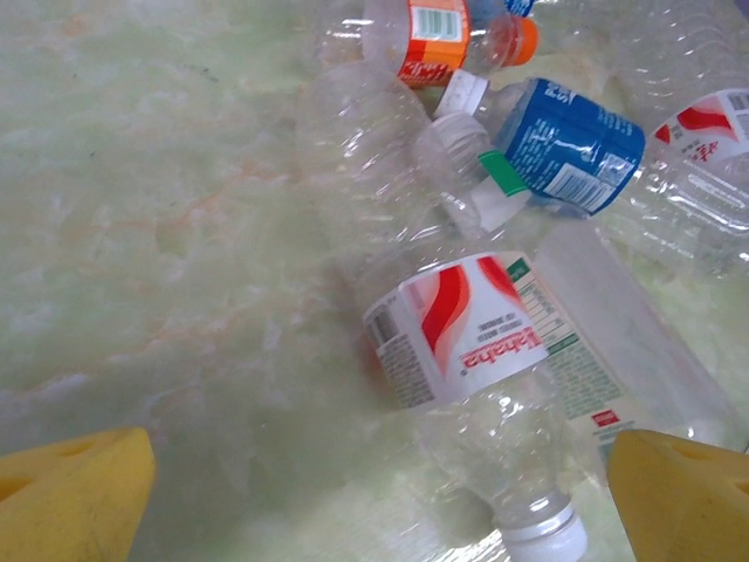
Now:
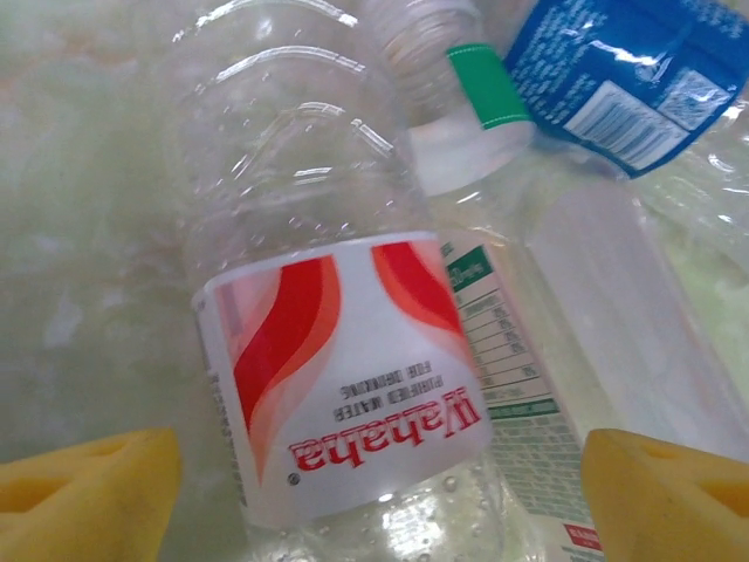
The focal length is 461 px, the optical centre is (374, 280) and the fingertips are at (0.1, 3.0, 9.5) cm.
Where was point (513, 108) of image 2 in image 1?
[520, 183]
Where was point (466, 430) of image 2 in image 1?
[537, 346]
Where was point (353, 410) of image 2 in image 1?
[485, 336]
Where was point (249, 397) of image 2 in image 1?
[433, 337]
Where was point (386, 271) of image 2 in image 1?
[486, 270]
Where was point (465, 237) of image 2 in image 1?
[511, 253]
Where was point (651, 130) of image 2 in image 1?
[595, 188]
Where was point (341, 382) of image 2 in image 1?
[477, 323]
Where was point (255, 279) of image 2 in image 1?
[427, 279]
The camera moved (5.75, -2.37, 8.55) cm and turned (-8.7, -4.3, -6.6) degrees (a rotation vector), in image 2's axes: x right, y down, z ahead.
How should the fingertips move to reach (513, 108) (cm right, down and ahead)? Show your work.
Same point in image 1: (520, 183)
Lens distortion: small
Without the rotation = (520, 183) rotated by (8.7, 4.3, 6.6) degrees = (582, 124)
Disparity in x = 582 - 513 = 69 px
Pixels from centre = 582 - 374 = 208 px
Depth = (focal length · move right - pixels from centre · move ahead) / disparity = (461 · 5.75 - 208 · 8.55) / 69 = (2650.75 - 1778.4) / 69 = 872.35 / 69 = 12.6 cm
Right of the camera = (x - centre x) · depth / focal length = (513 - 374) · 12.6 / 461 = 3.8 cm
Down from the camera = (y - centre y) · depth / focal length = (108 - 280) · 12.6 / 461 = -4.7 cm
From the fingertips = (right, down, depth) - fingertips = (3.8, -4.7, 12.6) - (0.1, 3.0, 9.5) = (3.7, -7.7, 3.1) cm
Between the fingers? no
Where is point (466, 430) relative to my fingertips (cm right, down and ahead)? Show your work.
Same point in image 1: (537, 346)
Lens distortion: small
Without the rotation = (537, 346) rotated by (8.7, 4.3, 6.6) degrees = (570, 297)
Disparity in y = 297 - 430 = -133 px
Pixels from centre = 297 - 280 = 17 px
Depth = (focal length · move down - pixels from centre · move ahead) / disparity = (461 · (-2.37) - 17 · 8.55) / (-133) = (-1092.57 - 145.35) / (-133) = -1237.92 / (-133) = 9.3 cm
Right of the camera = (x - centre x) · depth / focal length = (466 - 374) · 9.3 / 461 = 1.9 cm
Down from the camera = (y - centre y) · depth / focal length = (430 - 280) · 9.3 / 461 = 3.0 cm
From the fingertips = (right, down, depth) - fingertips = (1.9, 3.0, 9.3) - (0.1, 3.0, 9.5) = (1.8, 0.0, -0.2) cm
Between the fingers? yes
